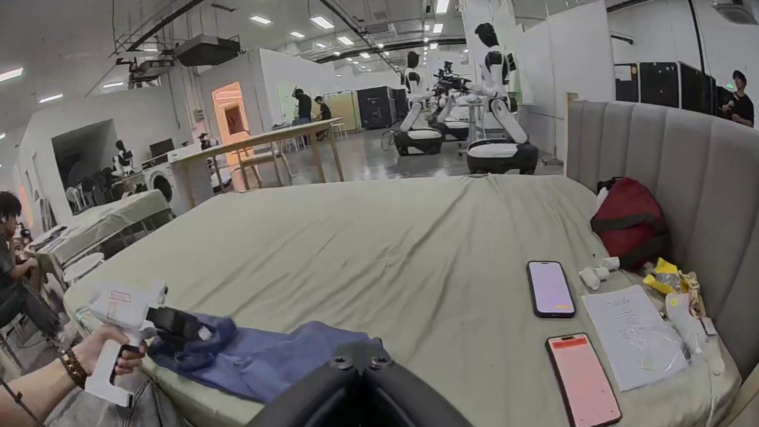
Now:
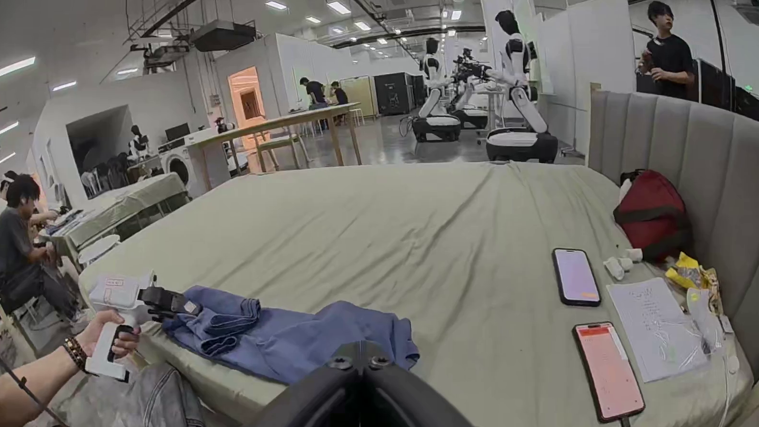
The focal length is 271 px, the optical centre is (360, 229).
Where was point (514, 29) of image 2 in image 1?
[494, 42]
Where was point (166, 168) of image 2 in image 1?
[150, 185]
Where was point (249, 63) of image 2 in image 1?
[233, 78]
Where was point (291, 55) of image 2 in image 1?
[275, 70]
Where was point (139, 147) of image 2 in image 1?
[123, 163]
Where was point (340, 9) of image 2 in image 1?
[323, 24]
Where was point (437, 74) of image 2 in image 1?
[418, 88]
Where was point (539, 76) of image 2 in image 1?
[519, 87]
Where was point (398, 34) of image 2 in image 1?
[380, 48]
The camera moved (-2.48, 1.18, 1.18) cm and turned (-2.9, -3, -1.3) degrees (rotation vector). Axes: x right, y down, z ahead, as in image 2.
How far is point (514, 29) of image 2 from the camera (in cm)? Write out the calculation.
Match in image 1: (494, 42)
Lens distortion: too large to triangulate
Estimated depth: about 178.3 cm
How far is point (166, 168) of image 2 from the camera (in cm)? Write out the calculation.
Match in image 1: (150, 185)
Lens distortion: too large to triangulate
Estimated depth: about 266.2 cm
